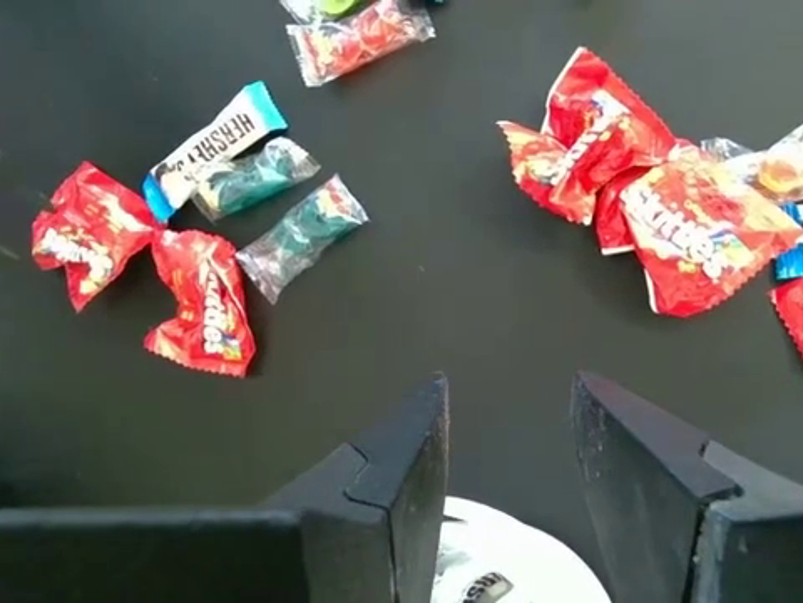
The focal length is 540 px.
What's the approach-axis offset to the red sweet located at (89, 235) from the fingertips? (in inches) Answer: 8.4
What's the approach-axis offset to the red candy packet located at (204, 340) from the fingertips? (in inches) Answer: 6.8
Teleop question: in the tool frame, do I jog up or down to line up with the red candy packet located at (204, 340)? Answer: down
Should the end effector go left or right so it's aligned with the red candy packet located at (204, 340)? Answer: left
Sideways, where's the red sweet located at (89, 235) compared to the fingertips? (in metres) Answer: left by 0.233
